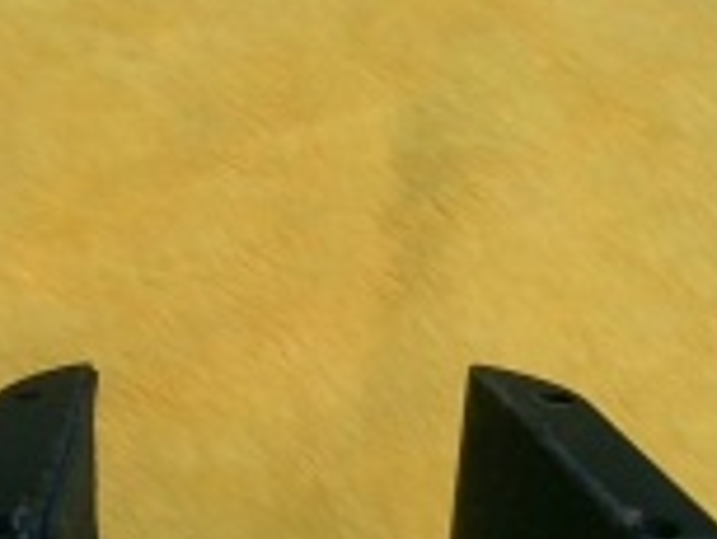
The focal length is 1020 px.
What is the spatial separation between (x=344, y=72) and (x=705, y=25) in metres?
0.112

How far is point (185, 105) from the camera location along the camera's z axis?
0.232 m

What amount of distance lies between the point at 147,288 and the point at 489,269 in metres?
0.073

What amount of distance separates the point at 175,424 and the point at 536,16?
167 mm

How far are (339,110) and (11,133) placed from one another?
2.99 inches

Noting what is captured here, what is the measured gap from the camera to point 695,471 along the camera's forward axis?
0.199 meters

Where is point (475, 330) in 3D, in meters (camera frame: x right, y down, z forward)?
(0.022, 0.013, 0.210)

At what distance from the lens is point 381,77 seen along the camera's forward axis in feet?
0.838

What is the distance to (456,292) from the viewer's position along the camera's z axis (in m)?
0.215

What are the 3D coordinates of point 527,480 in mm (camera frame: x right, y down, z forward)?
(14, 18, 90)

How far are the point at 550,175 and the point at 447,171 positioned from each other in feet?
0.082

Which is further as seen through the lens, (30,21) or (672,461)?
(30,21)

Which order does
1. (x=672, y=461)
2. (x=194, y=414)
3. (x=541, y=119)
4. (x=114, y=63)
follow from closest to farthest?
(x=194, y=414), (x=672, y=461), (x=114, y=63), (x=541, y=119)

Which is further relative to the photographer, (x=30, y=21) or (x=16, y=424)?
(x=30, y=21)

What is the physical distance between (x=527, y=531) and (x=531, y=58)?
0.203 metres

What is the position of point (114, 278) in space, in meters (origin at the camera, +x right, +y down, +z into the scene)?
(-0.047, 0.002, 0.193)

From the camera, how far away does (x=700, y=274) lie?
0.238m

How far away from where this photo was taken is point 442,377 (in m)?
0.200

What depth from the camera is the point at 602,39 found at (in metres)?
0.289

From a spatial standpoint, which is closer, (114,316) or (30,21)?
(114,316)

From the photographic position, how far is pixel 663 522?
0.076 metres

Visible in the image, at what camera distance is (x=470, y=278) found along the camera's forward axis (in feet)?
0.717

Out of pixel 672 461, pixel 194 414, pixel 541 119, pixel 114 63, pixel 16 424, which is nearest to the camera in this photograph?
pixel 16 424
